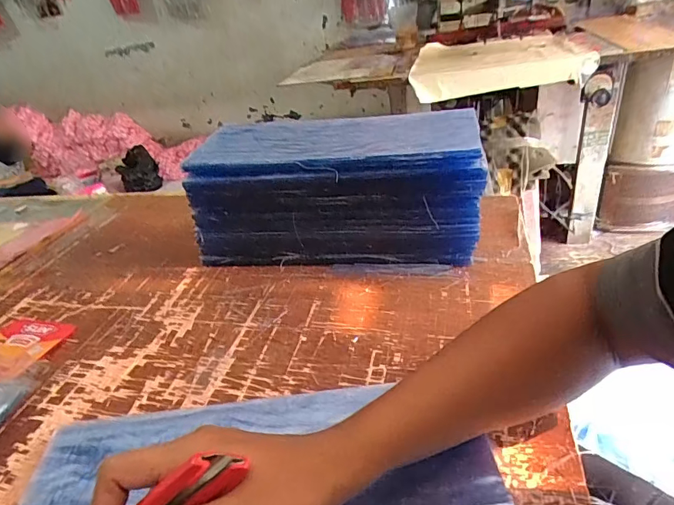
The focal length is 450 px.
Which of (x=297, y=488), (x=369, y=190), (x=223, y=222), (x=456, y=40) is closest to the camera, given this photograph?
(x=297, y=488)

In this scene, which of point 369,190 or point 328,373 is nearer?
point 328,373

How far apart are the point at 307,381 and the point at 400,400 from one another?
15.6 centimetres

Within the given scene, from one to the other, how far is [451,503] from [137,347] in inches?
14.62

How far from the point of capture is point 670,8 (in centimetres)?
195.5

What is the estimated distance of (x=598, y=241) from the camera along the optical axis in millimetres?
2102

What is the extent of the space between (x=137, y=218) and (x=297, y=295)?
40.9 cm

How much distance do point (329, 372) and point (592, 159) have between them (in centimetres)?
191.5

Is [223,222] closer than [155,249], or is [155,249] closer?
[223,222]

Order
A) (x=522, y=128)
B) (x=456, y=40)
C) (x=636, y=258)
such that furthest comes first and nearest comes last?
(x=456, y=40)
(x=522, y=128)
(x=636, y=258)

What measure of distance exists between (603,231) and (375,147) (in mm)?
1975

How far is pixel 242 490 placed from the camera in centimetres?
25.4

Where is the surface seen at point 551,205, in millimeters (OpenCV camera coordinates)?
(1071, -236, 2262)

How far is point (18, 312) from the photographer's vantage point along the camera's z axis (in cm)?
60.5

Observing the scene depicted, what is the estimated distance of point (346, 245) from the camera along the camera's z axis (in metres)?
0.60

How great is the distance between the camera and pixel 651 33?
5.698 ft

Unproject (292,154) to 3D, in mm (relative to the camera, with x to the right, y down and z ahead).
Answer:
(-56, -124, 573)

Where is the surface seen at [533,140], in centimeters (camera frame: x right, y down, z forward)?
(71.6, -40.9, 164.6)

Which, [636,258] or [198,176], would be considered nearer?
[636,258]

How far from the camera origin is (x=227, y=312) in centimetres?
55.6

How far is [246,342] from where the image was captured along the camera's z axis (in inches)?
19.90

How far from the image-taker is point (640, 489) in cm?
52.4

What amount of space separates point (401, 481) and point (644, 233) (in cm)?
229.0
